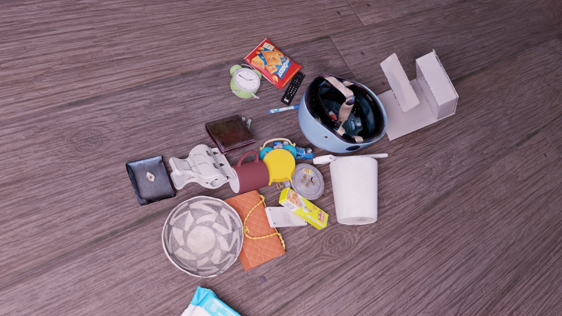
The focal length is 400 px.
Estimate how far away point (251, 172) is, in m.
0.978
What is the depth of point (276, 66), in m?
1.214
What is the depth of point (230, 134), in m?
1.038
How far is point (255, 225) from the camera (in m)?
0.951
